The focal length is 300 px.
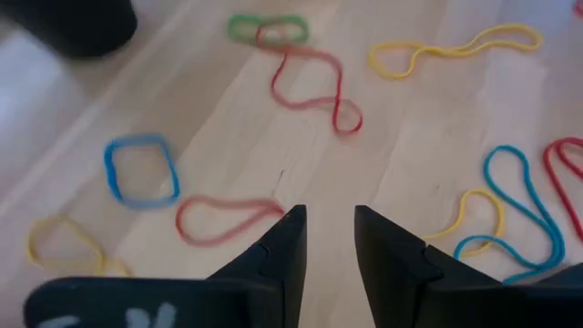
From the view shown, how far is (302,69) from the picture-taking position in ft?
0.821

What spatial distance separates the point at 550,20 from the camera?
27.3 centimetres

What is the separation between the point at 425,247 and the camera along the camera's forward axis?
72 millimetres

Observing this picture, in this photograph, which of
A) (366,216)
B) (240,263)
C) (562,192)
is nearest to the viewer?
(240,263)

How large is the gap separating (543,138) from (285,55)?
21.4 centimetres

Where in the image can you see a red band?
[223, 219]

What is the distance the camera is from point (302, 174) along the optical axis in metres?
0.211

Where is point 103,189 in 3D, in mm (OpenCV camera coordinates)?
(-134, 16, 206)

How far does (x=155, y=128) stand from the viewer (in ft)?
0.743

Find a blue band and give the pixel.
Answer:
[139, 170]

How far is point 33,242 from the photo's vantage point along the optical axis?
191 millimetres

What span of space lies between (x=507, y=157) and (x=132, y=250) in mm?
270

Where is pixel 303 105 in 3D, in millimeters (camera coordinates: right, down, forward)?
(8, -49, 235)

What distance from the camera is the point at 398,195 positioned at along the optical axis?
0.204m

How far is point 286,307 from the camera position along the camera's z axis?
0.206 ft

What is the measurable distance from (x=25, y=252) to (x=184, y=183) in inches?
4.20

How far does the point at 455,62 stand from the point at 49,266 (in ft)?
1.114

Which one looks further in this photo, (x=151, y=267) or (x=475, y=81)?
(x=475, y=81)

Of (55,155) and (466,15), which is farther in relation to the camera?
(466,15)
